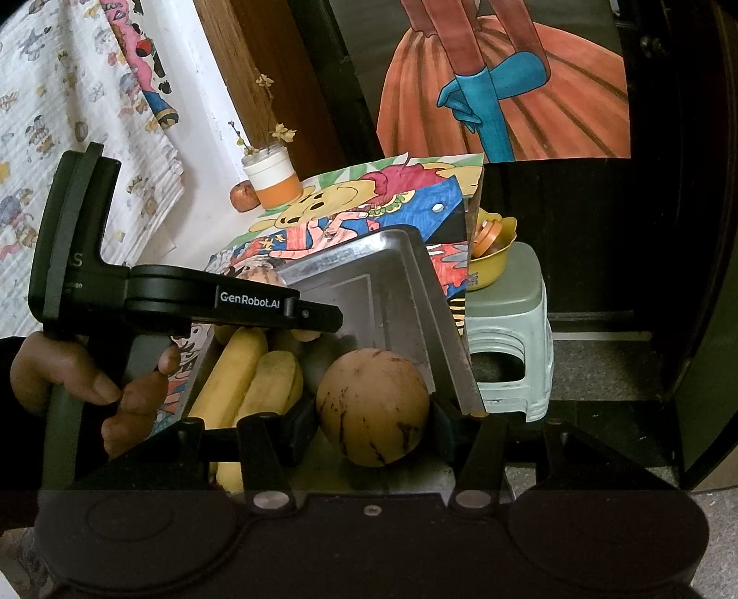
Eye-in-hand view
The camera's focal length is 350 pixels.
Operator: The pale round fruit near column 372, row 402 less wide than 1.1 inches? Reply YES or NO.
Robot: NO
